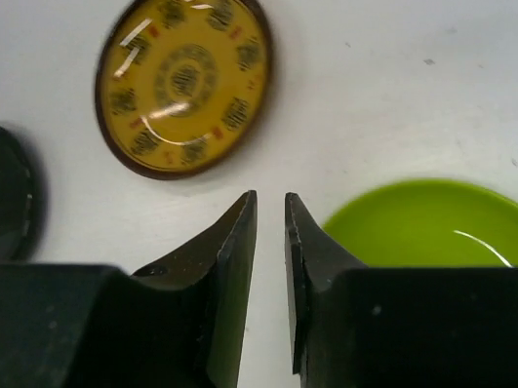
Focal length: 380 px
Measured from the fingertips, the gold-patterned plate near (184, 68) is 169 mm away.
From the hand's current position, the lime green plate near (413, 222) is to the right.
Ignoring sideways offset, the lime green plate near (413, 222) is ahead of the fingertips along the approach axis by 24 mm.
